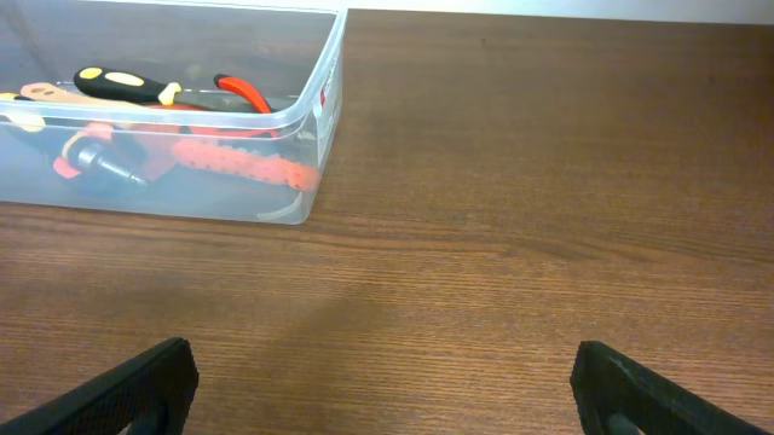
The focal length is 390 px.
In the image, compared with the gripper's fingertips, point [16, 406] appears lower.
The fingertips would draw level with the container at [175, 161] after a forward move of 15 centimeters.
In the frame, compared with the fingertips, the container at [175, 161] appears higher.
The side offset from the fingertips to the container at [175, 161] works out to 12 centimeters to the left.
